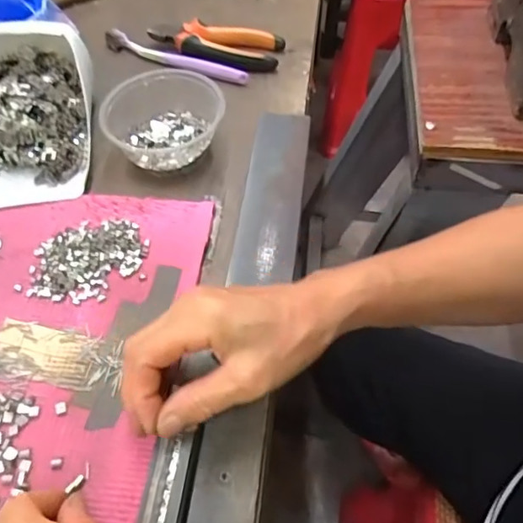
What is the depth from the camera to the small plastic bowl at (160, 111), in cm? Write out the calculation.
Edge pixels: (97, 117), (223, 117)
Actual size across the line of sight ≈ 11.3 cm
Size in the image = 223 - 97 = 126 px
Focal length ≈ 520 px
Distance = focal length * actual size / size in the image = 520 * 11.3 / 126 = 46.6 cm
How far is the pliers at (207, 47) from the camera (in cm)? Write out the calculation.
Edge pixels: (148, 30), (277, 57)
Actual size across the line of sight ≈ 14.5 cm
Size in the image = sqrt((277 - 148)^2 + (57 - 30)^2) = 132 px
Distance = focal length * actual size / size in the image = 520 * 14.5 / 132 = 57.1 cm
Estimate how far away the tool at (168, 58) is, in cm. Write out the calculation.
Edge pixels: (105, 37), (247, 84)
Actual size across the line of sight ≈ 16.3 cm
Size in the image = sqrt((247 - 105)^2 + (84 - 37)^2) = 150 px
Distance = focal length * actual size / size in the image = 520 * 16.3 / 150 = 56.5 cm
